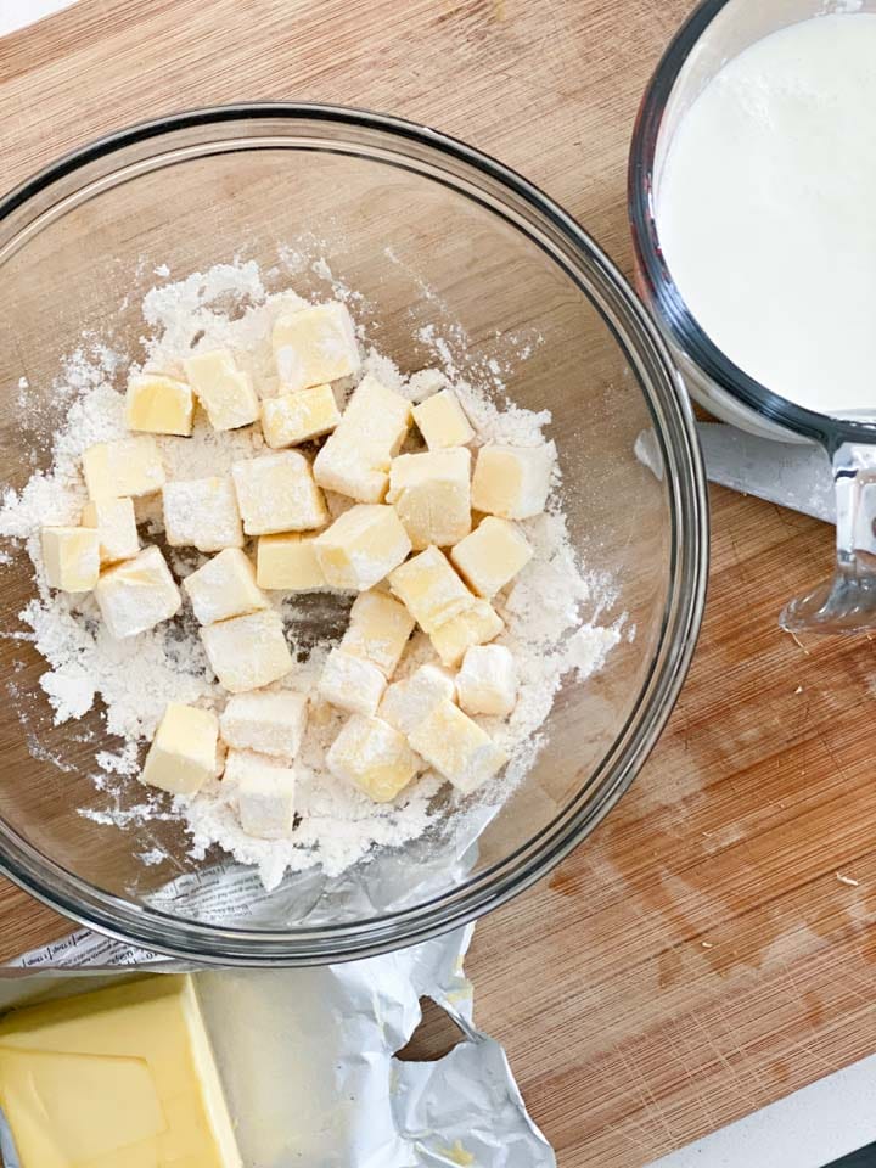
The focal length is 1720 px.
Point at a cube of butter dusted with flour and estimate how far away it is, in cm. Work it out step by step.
Location: (364, 443)
Endpoints: (342, 494), (387, 388)
Size in pixels = sqrt((387 - 342)**2 + (494 - 388)**2) = 115 px
Actual size ~ 3.2 cm
Distance from the camera = focal length * actual size / size in pixels = 1720 * 3.2 / 115 = 47.9 cm
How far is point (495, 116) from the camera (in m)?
0.489
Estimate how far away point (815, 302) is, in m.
0.456
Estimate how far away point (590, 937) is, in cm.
50.4
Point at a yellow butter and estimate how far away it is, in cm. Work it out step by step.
Location: (432, 495)
Endpoints: (430, 450), (437, 546)
Size in pixels = sqrt((437 - 430)**2 + (546 - 450)**2) = 96 px
Actual size ~ 2.7 cm
Distance from the camera = focal length * actual size / size in pixels = 1720 * 2.7 / 96 = 48.4 cm
